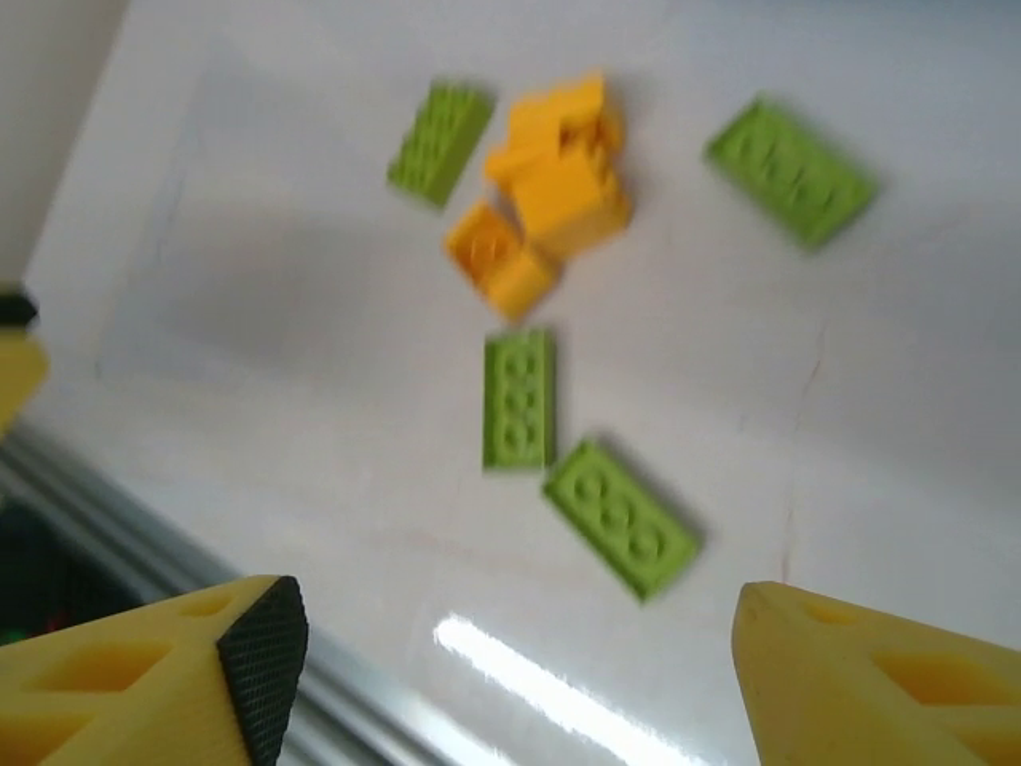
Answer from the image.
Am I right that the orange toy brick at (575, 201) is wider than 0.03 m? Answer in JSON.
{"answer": true}
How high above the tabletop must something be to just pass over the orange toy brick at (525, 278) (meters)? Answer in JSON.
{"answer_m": 0.02}
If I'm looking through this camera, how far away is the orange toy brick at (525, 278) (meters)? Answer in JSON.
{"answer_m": 0.29}
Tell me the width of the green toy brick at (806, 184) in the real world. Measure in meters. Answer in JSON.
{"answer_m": 0.03}
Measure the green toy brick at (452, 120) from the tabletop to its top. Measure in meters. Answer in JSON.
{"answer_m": 0.02}
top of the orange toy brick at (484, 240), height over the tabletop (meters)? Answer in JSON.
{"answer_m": 0.02}
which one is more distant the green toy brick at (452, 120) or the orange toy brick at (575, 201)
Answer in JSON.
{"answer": "green toy brick"}
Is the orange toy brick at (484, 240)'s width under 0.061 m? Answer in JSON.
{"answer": true}
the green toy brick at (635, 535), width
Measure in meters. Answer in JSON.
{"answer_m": 0.03}
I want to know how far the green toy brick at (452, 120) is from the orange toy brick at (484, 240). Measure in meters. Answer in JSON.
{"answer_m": 0.08}
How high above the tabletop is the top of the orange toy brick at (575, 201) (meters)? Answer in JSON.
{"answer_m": 0.03}
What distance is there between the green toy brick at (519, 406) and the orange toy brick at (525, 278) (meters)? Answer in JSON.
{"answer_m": 0.06}
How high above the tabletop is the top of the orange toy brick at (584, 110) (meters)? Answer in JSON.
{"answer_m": 0.03}
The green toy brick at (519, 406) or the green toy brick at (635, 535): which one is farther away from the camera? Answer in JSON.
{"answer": "green toy brick at (519, 406)"}
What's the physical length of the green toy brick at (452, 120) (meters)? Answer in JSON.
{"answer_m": 0.06}
